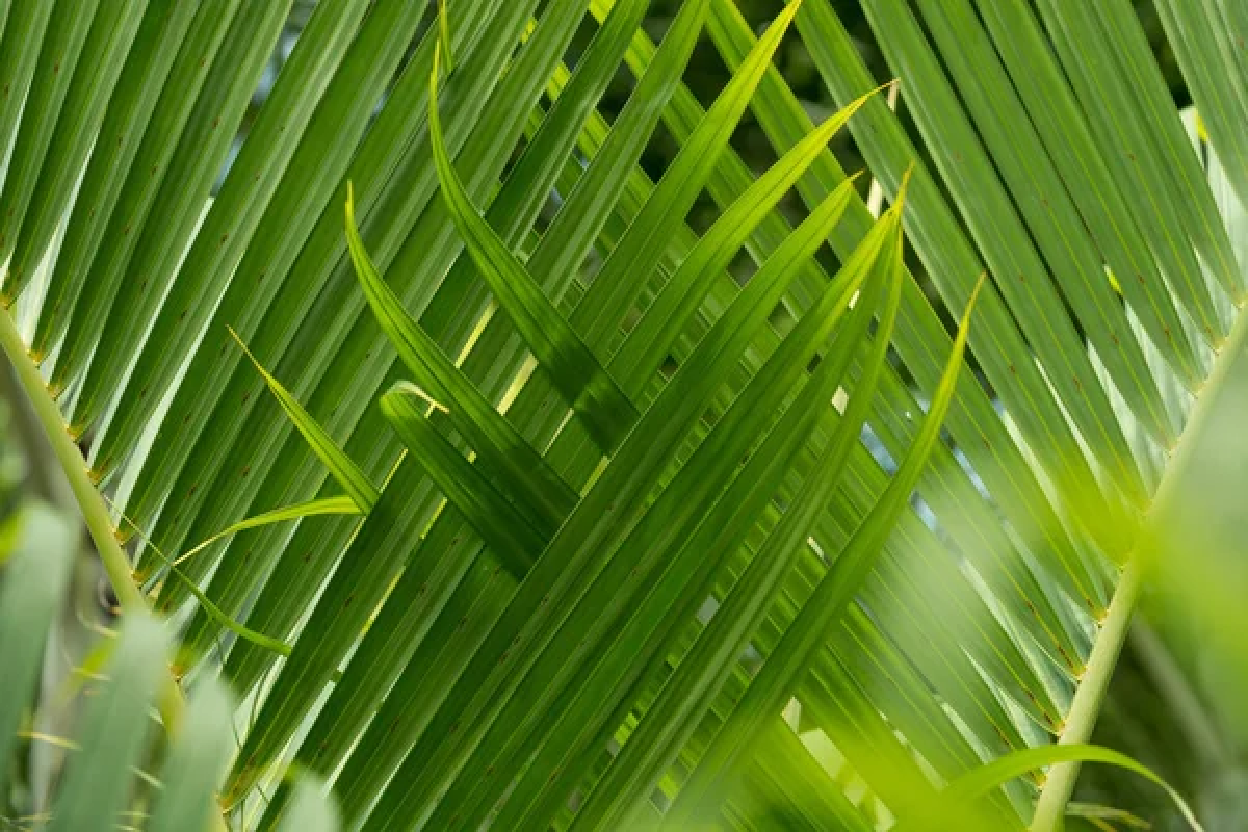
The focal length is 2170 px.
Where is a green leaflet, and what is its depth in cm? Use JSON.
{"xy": [824, 600], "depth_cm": 163.8}
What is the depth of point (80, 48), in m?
1.961
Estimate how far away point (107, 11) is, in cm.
195.6
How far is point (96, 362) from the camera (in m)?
2.038
